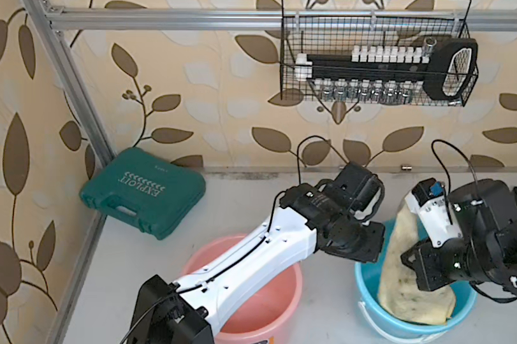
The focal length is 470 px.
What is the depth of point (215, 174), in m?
1.22
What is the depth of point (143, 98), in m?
1.10
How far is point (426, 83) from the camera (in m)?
0.87
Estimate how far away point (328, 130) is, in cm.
117.9
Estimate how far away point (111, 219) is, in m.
1.11
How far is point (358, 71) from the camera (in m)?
0.85
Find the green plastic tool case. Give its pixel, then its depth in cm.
(155, 192), 110.9 cm
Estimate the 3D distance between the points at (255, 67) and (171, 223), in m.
0.40
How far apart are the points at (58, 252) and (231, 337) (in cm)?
49.2
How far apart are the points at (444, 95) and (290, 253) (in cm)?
51.6
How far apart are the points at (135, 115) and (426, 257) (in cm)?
81.3
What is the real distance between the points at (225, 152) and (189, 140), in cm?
9.6
